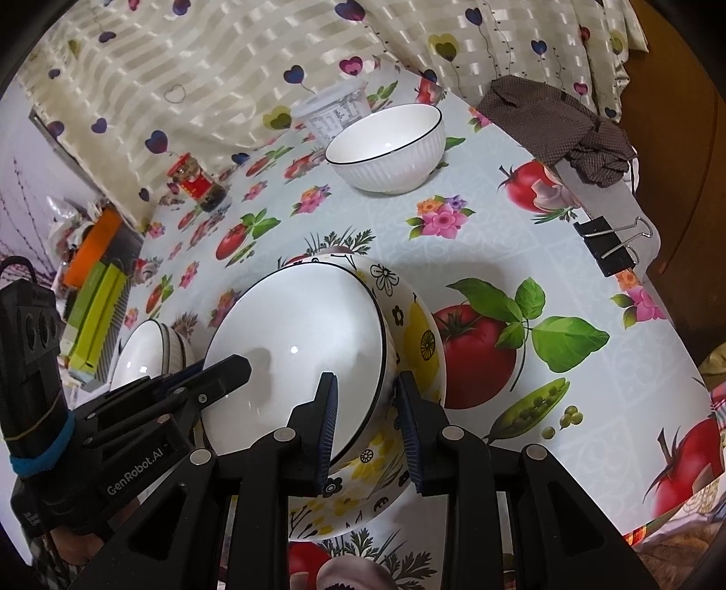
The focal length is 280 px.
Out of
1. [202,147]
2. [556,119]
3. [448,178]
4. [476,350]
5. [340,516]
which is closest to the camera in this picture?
[340,516]

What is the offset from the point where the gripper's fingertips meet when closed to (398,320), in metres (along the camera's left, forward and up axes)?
(-0.017, 0.011, 0.031)

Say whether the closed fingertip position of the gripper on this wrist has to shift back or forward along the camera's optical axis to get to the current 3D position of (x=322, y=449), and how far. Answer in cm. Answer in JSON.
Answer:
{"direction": "back", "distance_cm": 5.3}

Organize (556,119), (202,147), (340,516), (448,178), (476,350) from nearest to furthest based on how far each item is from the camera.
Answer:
1. (340,516)
2. (476,350)
3. (448,178)
4. (556,119)
5. (202,147)

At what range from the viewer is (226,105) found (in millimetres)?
446

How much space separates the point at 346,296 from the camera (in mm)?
145

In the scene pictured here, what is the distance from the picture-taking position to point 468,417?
14.1 cm

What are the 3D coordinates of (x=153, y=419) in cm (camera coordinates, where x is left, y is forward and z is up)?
(9.0, 8.8, -4.8)

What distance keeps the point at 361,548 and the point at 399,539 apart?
0.025m

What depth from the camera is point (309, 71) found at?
428mm

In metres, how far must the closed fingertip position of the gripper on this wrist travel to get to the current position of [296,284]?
0.071

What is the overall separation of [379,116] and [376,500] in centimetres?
33.2

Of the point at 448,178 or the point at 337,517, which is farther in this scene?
the point at 448,178

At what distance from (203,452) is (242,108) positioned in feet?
2.204

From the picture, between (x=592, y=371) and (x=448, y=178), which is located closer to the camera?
(x=592, y=371)

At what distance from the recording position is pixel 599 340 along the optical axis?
122 millimetres

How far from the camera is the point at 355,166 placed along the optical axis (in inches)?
8.17

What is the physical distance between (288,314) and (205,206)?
48.7 cm

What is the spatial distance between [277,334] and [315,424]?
9.5 cm

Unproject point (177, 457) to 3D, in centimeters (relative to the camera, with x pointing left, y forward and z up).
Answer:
(7.5, 8.3, -6.1)

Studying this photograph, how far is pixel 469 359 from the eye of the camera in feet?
0.518

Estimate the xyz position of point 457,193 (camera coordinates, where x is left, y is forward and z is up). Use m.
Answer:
(-0.086, 0.227, 0.104)

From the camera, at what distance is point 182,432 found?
0.313ft

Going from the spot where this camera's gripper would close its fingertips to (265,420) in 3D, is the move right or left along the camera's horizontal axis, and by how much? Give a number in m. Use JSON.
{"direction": "left", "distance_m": 0.061}

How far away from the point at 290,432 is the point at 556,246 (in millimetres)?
201

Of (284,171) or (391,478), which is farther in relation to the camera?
(284,171)

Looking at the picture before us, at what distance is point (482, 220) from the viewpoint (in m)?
0.202
